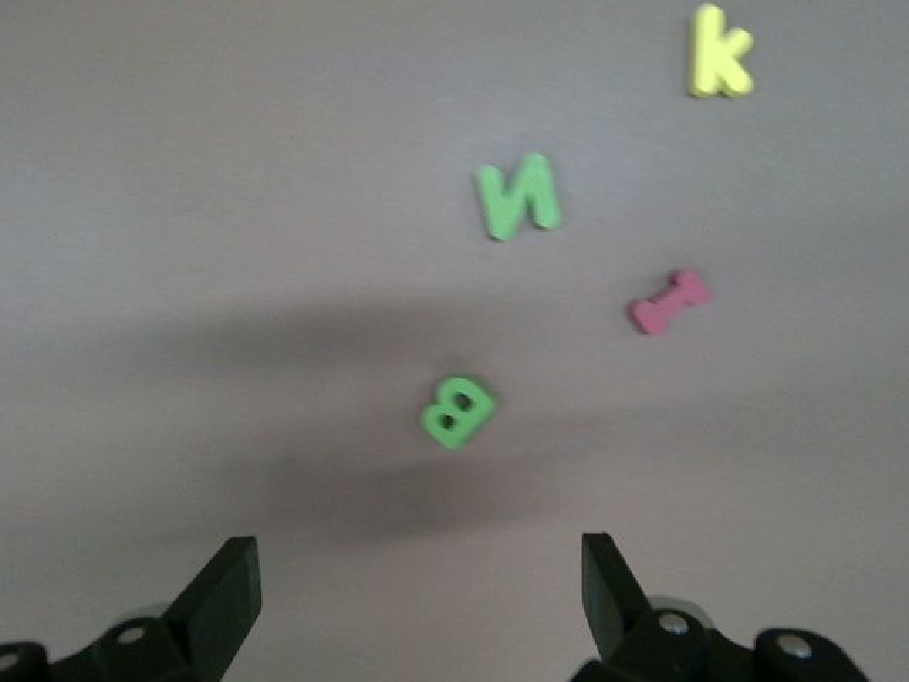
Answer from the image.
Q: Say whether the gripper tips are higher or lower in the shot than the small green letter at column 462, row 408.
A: lower
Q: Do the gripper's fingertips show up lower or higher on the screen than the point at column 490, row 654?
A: higher
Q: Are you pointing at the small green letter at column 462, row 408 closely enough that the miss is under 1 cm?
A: no
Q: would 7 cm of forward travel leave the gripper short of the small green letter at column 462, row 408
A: yes
